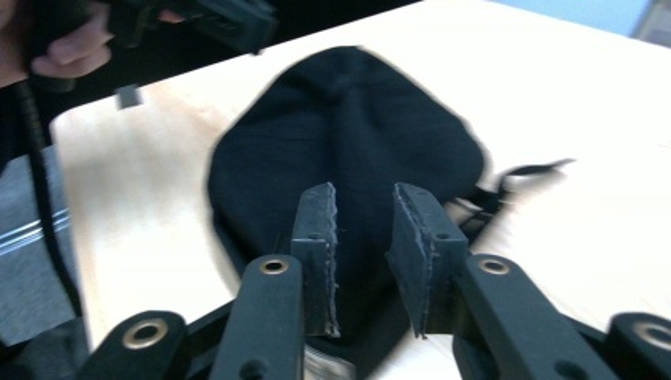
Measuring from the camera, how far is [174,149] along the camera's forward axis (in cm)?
29.7

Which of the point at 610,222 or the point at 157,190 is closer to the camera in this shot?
the point at 610,222

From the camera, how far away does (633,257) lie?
198 mm

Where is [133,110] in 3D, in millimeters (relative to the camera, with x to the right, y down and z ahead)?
(-205, -81, 348)

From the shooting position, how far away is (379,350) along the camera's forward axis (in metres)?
0.162

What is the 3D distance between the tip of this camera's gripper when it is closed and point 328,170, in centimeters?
11.6

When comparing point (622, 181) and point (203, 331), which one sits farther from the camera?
point (622, 181)

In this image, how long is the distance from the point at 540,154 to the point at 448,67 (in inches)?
6.24

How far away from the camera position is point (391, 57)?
40.2 centimetres

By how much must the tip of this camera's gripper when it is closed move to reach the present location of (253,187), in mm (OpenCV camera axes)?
(-60, -8, 106)

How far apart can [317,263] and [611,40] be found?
514 millimetres

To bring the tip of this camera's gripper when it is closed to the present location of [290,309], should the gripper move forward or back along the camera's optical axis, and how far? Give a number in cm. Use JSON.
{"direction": "back", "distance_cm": 5.5}

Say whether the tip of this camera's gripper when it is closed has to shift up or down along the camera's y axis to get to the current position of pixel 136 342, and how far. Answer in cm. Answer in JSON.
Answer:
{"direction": "down", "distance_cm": 1.7}

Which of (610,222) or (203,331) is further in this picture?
(610,222)

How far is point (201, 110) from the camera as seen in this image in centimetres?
34.1

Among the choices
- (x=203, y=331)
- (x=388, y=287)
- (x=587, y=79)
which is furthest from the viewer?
(x=587, y=79)

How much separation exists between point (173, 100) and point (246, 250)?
234 mm

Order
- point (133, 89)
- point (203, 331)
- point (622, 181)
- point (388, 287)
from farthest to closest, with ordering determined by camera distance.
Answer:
point (133, 89) > point (622, 181) > point (388, 287) > point (203, 331)

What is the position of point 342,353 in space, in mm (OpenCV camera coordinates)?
(4, 76, 159)

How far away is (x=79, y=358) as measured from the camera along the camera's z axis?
274 millimetres

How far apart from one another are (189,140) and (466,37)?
1.176ft

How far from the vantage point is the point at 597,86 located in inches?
13.20

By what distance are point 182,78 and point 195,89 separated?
36 millimetres

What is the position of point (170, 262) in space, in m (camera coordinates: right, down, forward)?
(-0.103, 0.045, 0.213)

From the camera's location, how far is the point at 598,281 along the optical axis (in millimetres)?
188

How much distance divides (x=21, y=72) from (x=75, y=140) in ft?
0.347

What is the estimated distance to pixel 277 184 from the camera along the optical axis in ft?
0.722
